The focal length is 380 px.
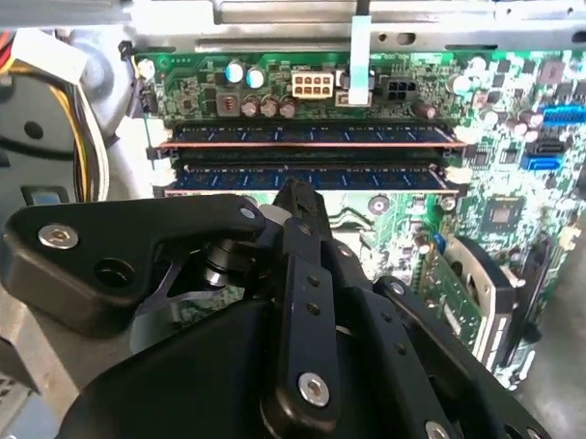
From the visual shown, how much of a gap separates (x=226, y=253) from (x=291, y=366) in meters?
0.048

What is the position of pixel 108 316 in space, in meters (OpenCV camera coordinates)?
(-0.032, 0.017, 0.065)

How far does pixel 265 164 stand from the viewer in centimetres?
19.5

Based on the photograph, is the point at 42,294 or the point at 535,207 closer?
the point at 42,294

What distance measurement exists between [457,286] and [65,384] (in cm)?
17.3

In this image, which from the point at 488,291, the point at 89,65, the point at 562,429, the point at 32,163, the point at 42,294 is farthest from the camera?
the point at 562,429

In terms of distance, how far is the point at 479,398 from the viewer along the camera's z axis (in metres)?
0.084

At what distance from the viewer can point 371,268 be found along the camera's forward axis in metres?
0.236

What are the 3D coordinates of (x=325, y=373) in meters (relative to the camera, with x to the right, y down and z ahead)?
(0.006, 0.027, 0.066)

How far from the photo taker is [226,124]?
18.5 centimetres

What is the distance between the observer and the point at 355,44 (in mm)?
163

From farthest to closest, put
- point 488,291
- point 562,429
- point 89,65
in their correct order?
point 562,429, point 89,65, point 488,291

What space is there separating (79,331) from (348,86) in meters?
0.147

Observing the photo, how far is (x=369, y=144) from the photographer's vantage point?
6.63 inches

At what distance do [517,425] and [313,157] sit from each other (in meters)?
0.141

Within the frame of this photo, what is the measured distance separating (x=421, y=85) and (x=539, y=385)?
0.758 ft

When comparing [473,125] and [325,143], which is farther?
[473,125]

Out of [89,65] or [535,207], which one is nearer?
[89,65]

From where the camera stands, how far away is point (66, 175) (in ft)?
0.706

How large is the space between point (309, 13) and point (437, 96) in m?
0.075

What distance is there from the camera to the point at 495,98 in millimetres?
188

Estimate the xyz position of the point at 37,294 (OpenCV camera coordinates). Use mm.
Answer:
(-43, 13, 64)

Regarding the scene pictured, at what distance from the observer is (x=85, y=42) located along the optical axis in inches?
7.27
